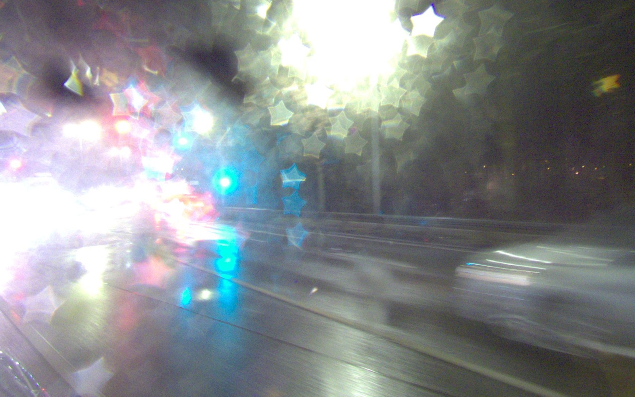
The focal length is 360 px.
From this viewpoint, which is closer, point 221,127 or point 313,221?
point 313,221

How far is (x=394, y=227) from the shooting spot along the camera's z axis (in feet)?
51.3

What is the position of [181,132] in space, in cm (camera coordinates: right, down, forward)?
(-950, -445, 2511)

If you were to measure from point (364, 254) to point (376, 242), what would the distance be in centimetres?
372

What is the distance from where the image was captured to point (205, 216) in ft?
84.8

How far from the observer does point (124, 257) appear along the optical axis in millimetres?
9602

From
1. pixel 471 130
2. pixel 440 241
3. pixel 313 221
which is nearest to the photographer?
pixel 440 241

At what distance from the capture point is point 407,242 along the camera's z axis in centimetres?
1182

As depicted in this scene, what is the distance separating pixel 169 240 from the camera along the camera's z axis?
13.3 meters

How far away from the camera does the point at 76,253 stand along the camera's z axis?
412 inches

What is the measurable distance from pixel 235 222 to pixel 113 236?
9182mm

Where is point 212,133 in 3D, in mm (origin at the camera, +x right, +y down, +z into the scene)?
(-7600, -4601, 26110)

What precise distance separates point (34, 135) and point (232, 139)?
23225 millimetres

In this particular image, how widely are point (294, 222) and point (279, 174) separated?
2909 centimetres

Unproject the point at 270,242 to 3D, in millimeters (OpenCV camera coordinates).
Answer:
(-1552, 1442, 12129)

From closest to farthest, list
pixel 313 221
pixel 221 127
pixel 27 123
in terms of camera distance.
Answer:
pixel 313 221
pixel 221 127
pixel 27 123

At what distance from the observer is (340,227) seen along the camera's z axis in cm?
1524

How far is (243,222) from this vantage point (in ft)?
71.7

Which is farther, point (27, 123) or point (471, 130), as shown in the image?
point (27, 123)

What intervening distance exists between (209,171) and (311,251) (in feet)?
139

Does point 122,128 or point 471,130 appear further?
point 122,128

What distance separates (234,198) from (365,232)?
26.7 m

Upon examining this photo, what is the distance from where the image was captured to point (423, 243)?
11431 mm
